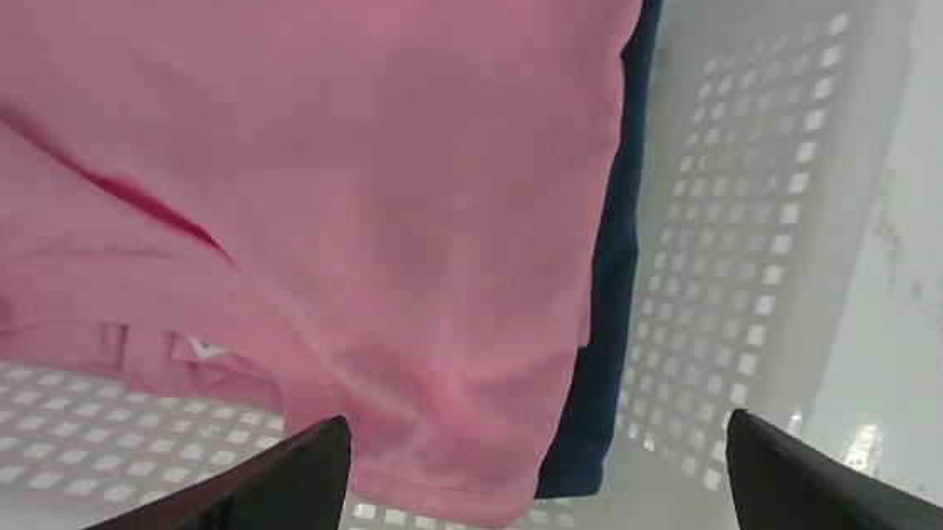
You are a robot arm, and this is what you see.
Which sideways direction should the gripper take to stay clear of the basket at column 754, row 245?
left
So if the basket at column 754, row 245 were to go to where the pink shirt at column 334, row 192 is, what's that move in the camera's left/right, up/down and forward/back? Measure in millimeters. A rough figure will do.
left by 146; up by 20; forward by 5
